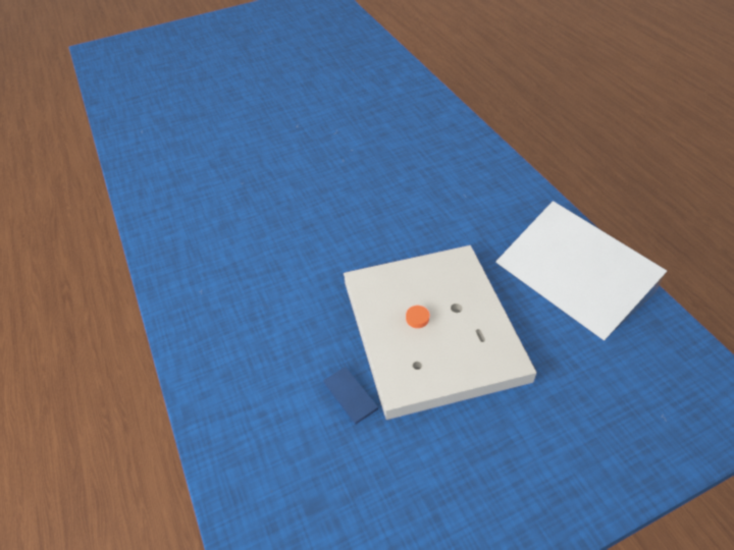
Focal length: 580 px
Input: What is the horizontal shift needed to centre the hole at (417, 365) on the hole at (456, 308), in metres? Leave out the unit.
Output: 0.088
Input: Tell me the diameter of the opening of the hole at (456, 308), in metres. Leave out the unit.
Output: 0.014
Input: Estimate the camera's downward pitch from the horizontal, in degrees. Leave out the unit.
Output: 49
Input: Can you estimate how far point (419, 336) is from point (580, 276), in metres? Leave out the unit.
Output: 0.208
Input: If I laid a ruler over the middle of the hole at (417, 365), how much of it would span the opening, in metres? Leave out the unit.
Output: 0.011
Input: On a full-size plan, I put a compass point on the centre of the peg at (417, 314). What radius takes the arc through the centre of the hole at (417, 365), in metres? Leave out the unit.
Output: 0.060
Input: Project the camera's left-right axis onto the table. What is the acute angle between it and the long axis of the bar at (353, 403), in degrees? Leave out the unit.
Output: 55
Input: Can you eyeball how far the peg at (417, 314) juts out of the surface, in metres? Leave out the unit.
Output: 0.008
